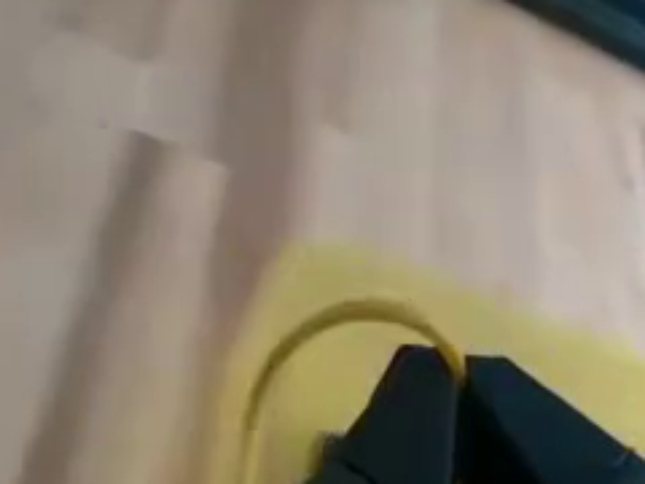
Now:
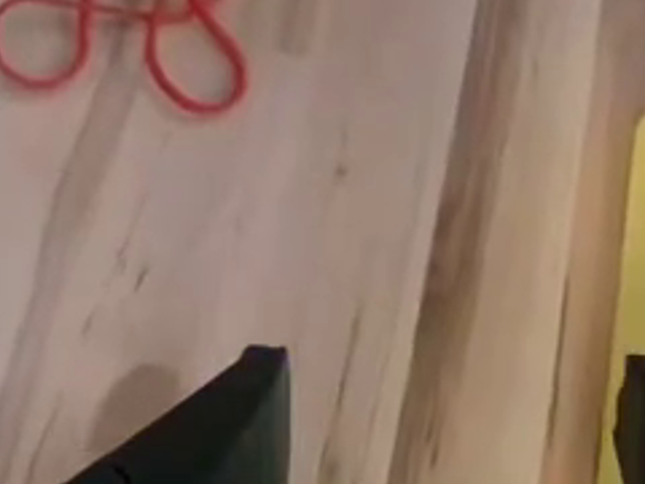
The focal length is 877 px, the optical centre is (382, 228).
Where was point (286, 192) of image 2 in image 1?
out of view
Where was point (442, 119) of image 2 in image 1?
[43, 361]
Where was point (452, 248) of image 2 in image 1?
[43, 471]
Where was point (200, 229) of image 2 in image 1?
out of view
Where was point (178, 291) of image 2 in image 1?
out of view
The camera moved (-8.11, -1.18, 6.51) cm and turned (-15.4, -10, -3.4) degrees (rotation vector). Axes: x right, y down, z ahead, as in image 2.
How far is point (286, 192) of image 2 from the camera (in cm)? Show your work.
Same point in image 1: out of view, so can't triangulate
Depth by eye ≈ 23.2 cm
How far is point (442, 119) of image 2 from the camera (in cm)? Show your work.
Same point in image 1: (43, 361)
Lens distortion: small
Corrected for the turn = (43, 361) rotated by (15.4, 10, 3.4) degrees = (210, 108)
Parallax in x = 210 − 442 = -232 px
Pixels from centre = 210 − 382 = -172 px
Depth = (focal length × move right − pixels from centre × move ahead) / parallax = (877 × (-8.11) − (-172) × 6.51) / (-232) = (-7112.47 − (-1119.72)) / (-232) = -5992.75 / (-232) = 25.8 cm
